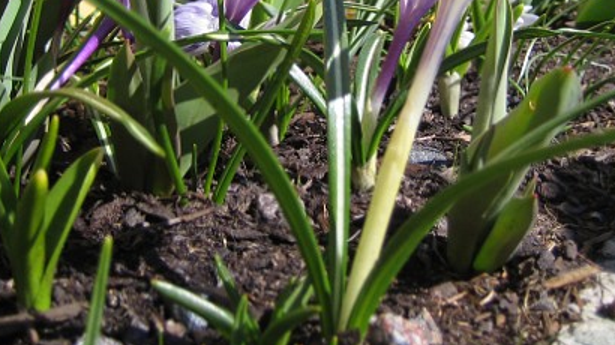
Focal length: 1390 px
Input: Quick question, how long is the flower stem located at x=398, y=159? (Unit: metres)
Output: 0.090 meters
